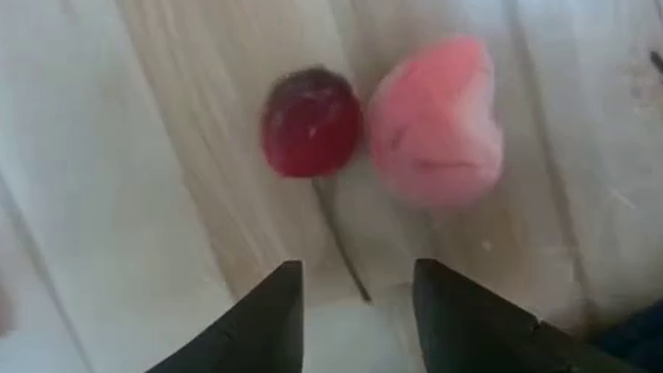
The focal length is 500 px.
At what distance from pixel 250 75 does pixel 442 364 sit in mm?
69

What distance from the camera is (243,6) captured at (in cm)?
10.3

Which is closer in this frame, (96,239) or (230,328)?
(230,328)

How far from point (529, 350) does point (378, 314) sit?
5.2 centimetres

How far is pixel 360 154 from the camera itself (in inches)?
4.24

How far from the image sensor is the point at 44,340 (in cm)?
12.4

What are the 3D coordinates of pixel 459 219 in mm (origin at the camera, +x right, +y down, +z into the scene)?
(28, 7, 109)

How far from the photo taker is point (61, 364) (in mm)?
125

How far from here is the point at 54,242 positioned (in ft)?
0.388

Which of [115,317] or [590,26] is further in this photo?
[115,317]

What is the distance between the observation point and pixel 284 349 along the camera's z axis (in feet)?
0.253

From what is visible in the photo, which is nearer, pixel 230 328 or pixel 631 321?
pixel 230 328

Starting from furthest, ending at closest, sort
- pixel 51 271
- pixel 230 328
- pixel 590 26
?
pixel 51 271 > pixel 590 26 > pixel 230 328

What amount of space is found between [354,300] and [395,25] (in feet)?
0.201

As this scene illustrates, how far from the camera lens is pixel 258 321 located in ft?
0.244

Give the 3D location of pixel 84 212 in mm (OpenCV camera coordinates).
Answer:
(-59, 6, 116)

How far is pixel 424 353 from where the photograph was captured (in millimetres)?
99

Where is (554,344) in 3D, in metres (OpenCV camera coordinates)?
(0.030, 0.021, 0.067)

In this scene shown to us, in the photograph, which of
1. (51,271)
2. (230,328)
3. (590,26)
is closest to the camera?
(230,328)

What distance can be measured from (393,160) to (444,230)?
0.080 feet

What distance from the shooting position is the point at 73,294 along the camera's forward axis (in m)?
0.121

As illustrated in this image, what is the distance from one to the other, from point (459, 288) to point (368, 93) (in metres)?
0.044

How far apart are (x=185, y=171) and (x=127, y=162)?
0.046 feet
